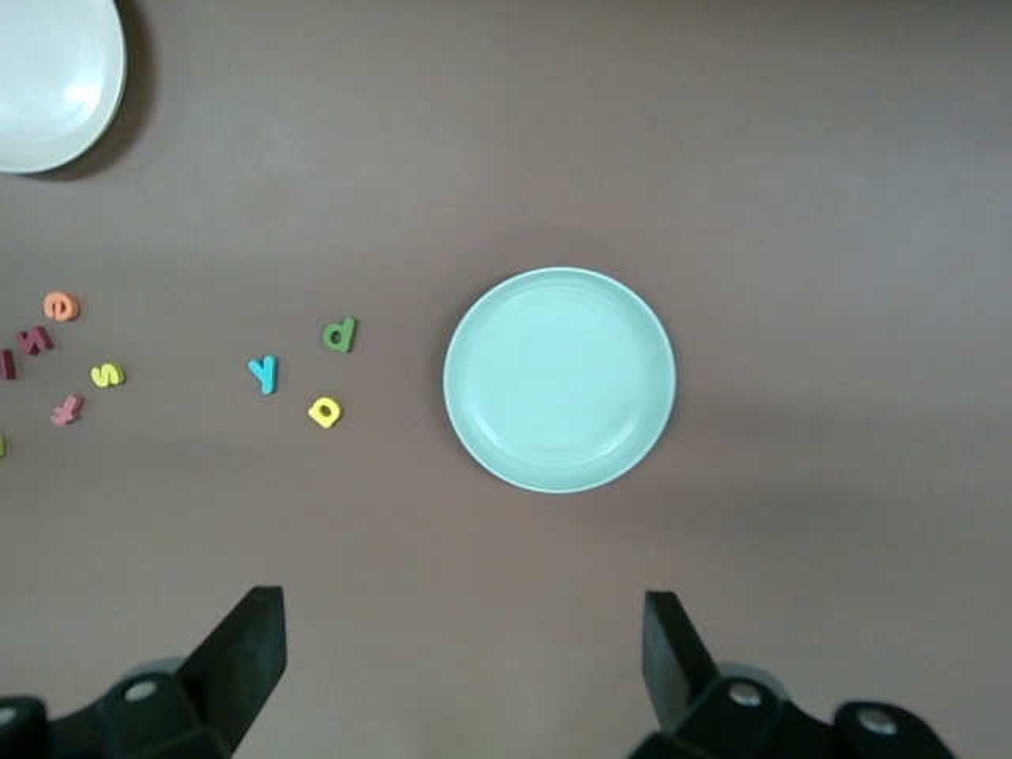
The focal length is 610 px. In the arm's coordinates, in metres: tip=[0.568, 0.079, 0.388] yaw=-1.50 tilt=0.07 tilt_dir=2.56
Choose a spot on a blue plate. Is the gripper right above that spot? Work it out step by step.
Blue plate: at (560, 359)
Going straight down, the gripper lands at: (512, 373)
Offset right in the picture ≈ 0.043 m
Offset up in the picture ≈ 0.013 m
Picture right, in the arm's axes = (cos(yaw), sin(yaw)) = (cos(-1.50), sin(-1.50)) = (0.071, -0.997)
Picture up, in the arm's axes = (-sin(yaw), cos(yaw)) = (0.997, 0.071)
Move = offset right × picture right + offset up × picture up = 0.043 × (0.071, -0.997) + 0.013 × (0.997, 0.071) = (0.016, -0.042) m
New position = tip + move = (0.568, 0.079) + (0.016, -0.042) = (0.584, 0.037) m
Length of the move = √(0.016² + (-0.042)²) = 0.045 m
Lined up (within 0.02 m)? 0.045 ≥ 0.02, so no
